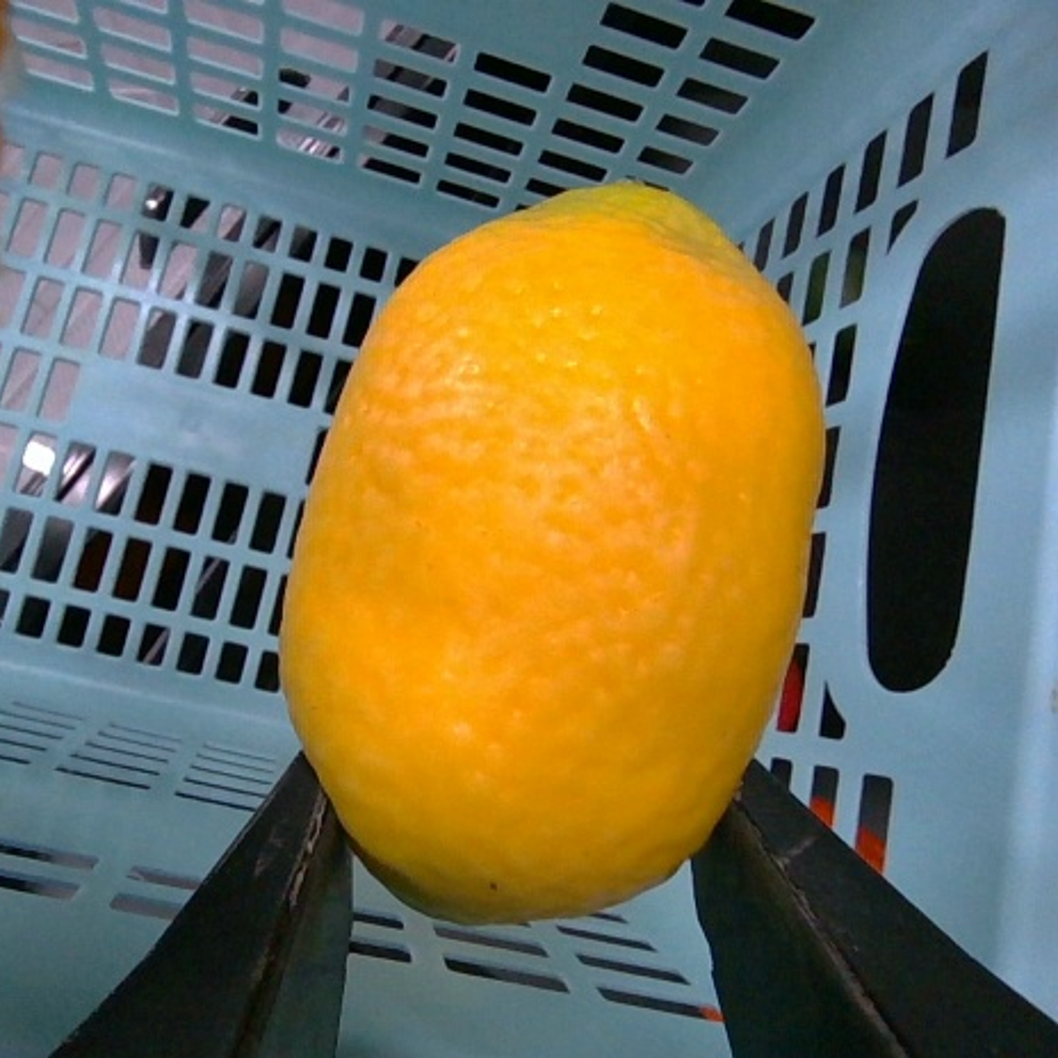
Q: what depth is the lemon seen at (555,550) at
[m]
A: 0.071 m
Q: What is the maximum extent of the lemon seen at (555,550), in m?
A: 0.074 m
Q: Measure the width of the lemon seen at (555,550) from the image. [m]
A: 0.046 m
